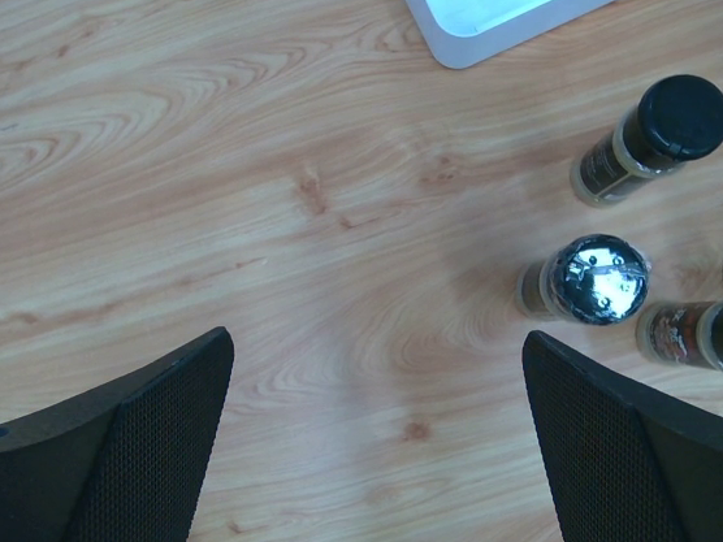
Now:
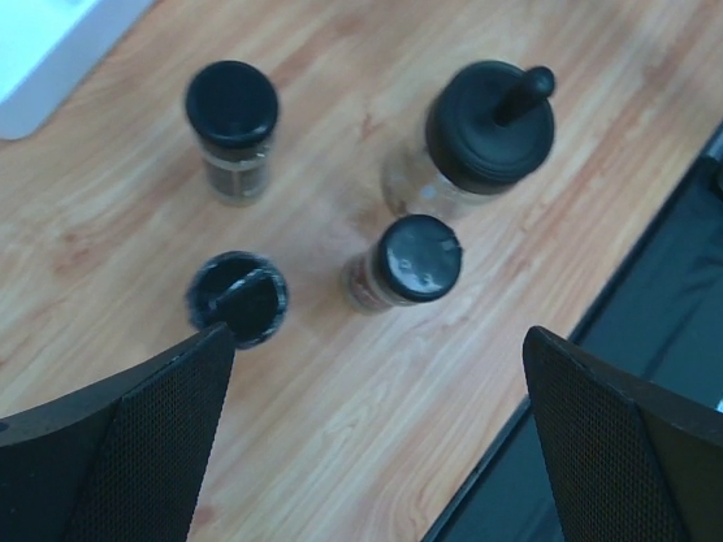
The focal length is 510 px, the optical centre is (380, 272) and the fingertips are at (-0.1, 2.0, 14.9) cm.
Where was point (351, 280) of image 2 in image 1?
[661, 320]
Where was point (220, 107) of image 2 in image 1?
[674, 114]
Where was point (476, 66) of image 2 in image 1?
out of view
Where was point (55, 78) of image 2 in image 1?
[510, 33]
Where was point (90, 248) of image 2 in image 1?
[454, 176]
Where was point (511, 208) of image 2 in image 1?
out of view
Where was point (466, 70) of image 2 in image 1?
out of view
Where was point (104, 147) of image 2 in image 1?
[506, 103]
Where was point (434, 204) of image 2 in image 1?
out of view
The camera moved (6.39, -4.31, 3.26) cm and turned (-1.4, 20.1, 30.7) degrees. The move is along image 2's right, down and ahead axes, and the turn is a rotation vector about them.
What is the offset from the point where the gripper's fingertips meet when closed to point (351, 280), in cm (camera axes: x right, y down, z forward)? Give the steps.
Same point in image 1: (661, 320)
Lens distortion: small
Without the rotation = (661, 320) rotated by (1.4, -20.1, -30.7) degrees = (450, 214)
Parallax in x = 450 − 351 = 99 px
Pixels from centre = 450 − 380 = 70 px
Depth = (focal length × move right − pixels from centre × move ahead) / parallax = (510 × 6.39 − 70 × 3.26) / 99 = (3258.9 − 228.2) / 99 = 3030.7 / 99 = 30.6 cm
Right of the camera = (x − centre x) × depth / focal length = (351 − 380) × 30.6 / 510 = -1.7 cm
Down from the camera = (y − centre y) × depth / focal length = (280 − 272) × 30.6 / 510 = 0.5 cm
Offset = (right, down, depth) − fingertips = (-1.7, 0.5, 30.6) − (-0.1, 2.0, 14.9) = (-1.6, -1.5, 15.7) cm
If I closed now, would that point be between the fingertips? no
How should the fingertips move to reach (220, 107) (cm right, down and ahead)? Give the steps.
Same point in image 1: (674, 114)
Lens distortion: small
Without the rotation = (674, 114) rotated by (1.4, -20.1, -30.7) degrees = (368, 43)
Parallax in x = 368 − 220 = 148 px
Pixels from centre = 368 − 380 = -12 px
Depth = (focal length × move right − pixels from centre × move ahead) / parallax = (510 × 6.39 − (-12) × 3.26) / 148 = (3258.9 − (-39.12)) / 148 = 3298.02 / 148 = 22.3 cm
Right of the camera = (x − centre x) × depth / focal length = (220 − 380) × 22.3 / 510 = -7.0 cm
Down from the camera = (y − centre y) × depth / focal length = (107 − 272) × 22.3 / 510 = -7.2 cm
Offset = (right, down, depth) − fingertips = (-7.0, -7.2, 22.3) − (-0.1, 2.0, 14.9) = (-6.9, -9.2, 7.4) cm
If I closed now, would that point be between the fingertips? no
